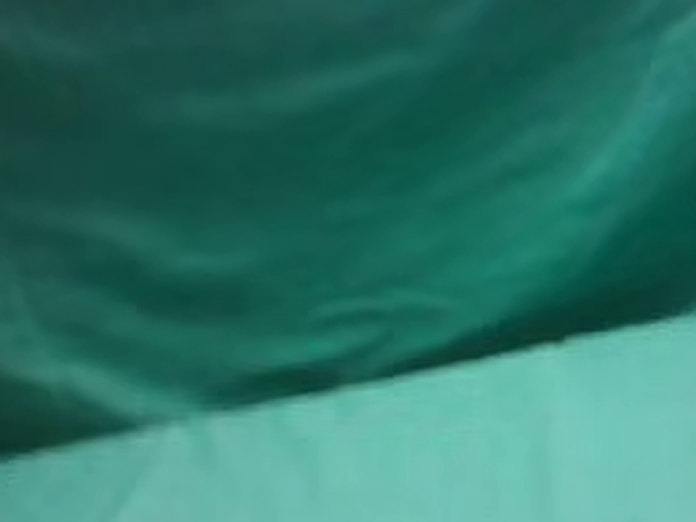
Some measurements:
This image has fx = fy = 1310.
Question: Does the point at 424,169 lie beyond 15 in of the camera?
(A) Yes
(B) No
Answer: (A) Yes

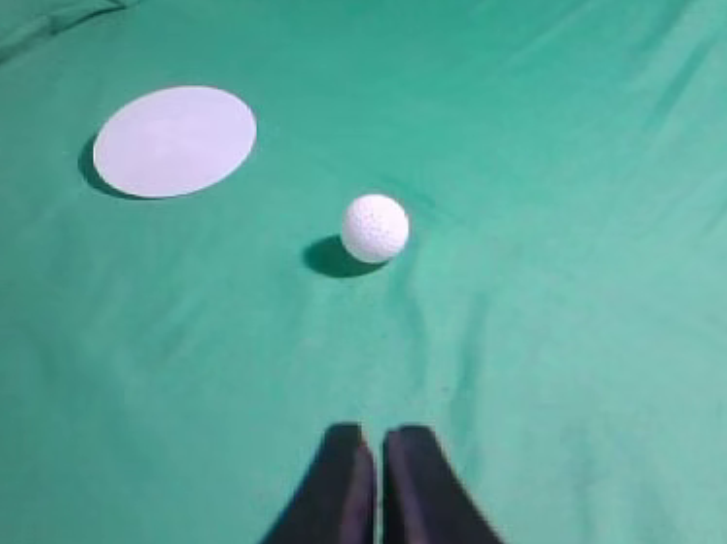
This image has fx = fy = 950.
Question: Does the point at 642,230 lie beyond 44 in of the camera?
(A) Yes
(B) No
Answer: (B) No

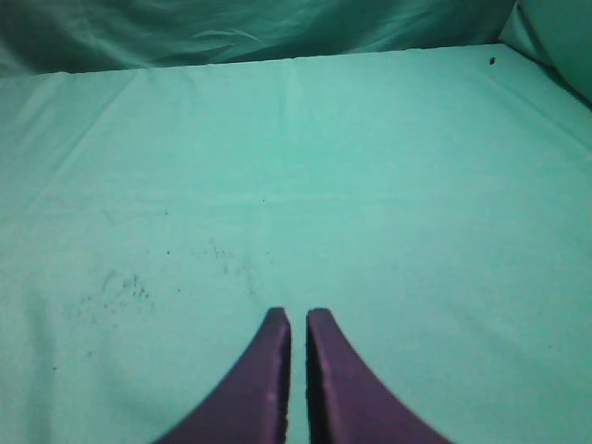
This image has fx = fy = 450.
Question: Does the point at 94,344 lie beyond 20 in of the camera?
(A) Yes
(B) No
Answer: (B) No

